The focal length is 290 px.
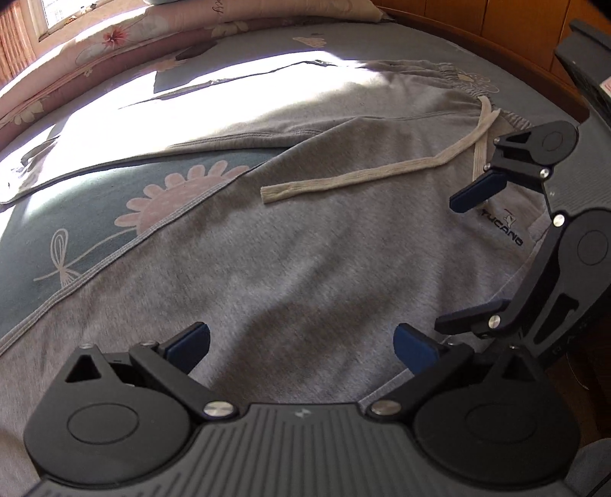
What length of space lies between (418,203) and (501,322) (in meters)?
0.139

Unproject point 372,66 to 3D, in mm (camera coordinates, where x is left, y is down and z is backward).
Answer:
(-123, -334, -407)

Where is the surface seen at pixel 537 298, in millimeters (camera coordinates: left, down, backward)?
(-111, 19, -100)

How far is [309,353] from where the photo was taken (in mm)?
167

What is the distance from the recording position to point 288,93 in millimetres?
356

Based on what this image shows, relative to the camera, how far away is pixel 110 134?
0.340 metres

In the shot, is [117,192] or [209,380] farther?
[117,192]

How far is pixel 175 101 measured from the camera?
381 millimetres

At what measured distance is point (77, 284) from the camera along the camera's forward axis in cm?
19.4

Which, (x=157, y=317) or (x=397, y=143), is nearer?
(x=157, y=317)

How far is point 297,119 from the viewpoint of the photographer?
1.017 ft

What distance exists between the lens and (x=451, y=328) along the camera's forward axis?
14.5cm

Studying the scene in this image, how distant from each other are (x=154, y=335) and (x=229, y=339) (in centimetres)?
5.6

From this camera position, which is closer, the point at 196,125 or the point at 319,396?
the point at 319,396

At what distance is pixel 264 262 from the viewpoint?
8.02 inches

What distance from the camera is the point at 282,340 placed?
6.76 inches

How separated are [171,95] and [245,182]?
32.1 centimetres

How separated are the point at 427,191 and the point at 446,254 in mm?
65

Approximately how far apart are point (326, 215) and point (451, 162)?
0.489 ft

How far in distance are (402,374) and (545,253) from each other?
4.25 inches

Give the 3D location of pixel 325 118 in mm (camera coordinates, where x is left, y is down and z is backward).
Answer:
(-27, -162, -304)

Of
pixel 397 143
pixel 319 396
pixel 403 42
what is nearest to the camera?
pixel 319 396

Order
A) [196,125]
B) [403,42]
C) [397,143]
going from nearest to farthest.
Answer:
[397,143] → [196,125] → [403,42]
